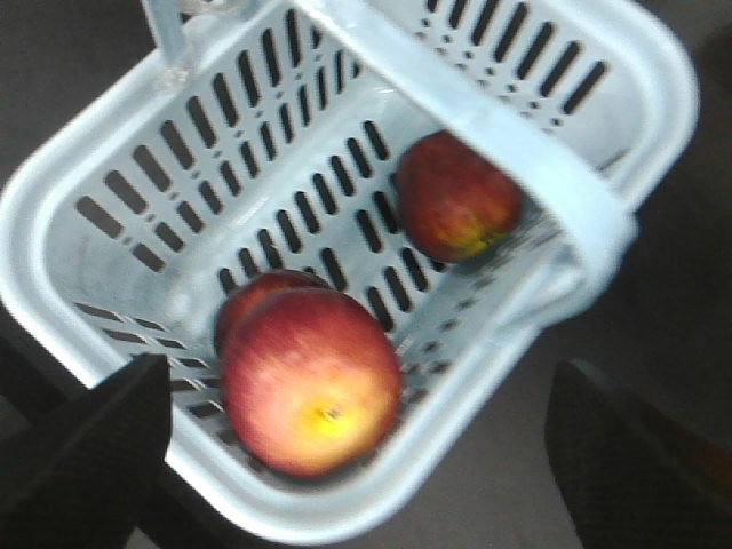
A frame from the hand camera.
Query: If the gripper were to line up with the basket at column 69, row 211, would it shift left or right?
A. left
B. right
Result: A.
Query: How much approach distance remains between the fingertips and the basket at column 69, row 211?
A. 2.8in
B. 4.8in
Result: B.
